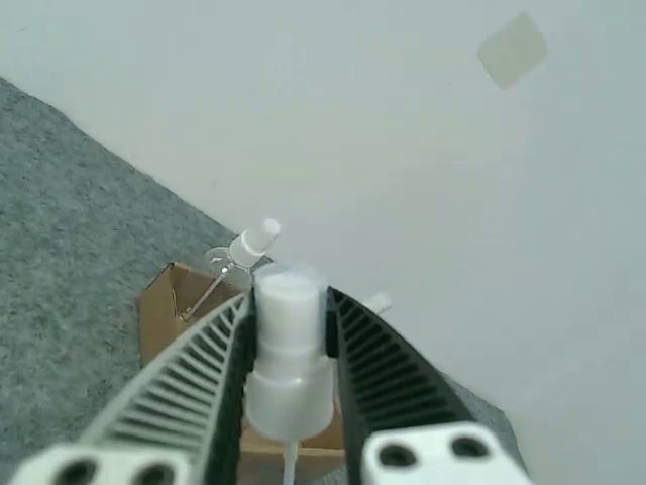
[request] How far from the camera would you say the pale wall near (404,131) is?
(A) 50.5 cm (B) 104.1 cm
[reply] (A)
[request] How far from the camera would you say the spot at pixel (631,313) is?
(A) 134.1 cm (B) 69.1 cm (C) 35.6 cm (D) 260.2 cm
[reply] (B)
[request] How far from the camera would you say the spot at pixel (223,49) is?
(A) 110.4 cm (B) 70.5 cm (C) 45.0 cm
[reply] (C)
[request] How far from the camera would you say the cardboard box near (166,302) is?
(A) 20.3 cm (B) 104.8 cm (C) 60.7 cm (D) 35.1 cm
[reply] (D)
[request] How far from the camera would you say the spot at pixel (217,17) is?
(A) 63.1 cm (B) 43.5 cm
[reply] (B)
[request] How far from the camera would you say the spot at pixel (250,80) is?
(A) 46.6 cm (B) 88.0 cm
[reply] (A)
